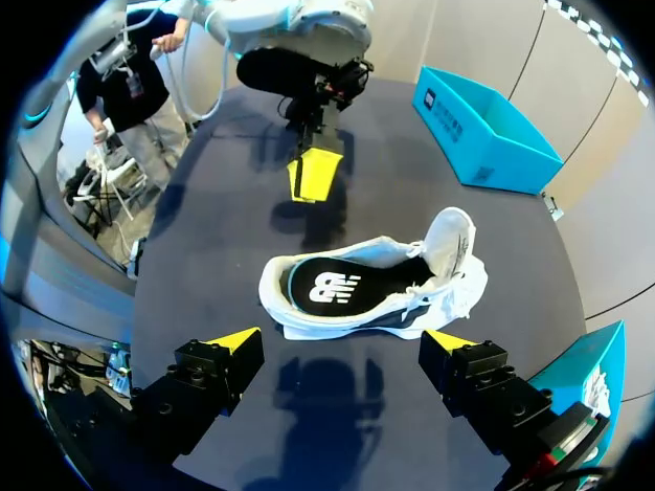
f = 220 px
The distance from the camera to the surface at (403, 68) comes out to 46.5 inches.
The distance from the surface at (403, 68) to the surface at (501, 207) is 59.1 inches.
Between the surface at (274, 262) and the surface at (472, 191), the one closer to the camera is the surface at (274, 262).
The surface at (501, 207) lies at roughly 14.3 inches from the camera.
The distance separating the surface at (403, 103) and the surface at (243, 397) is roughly 31.1 inches.
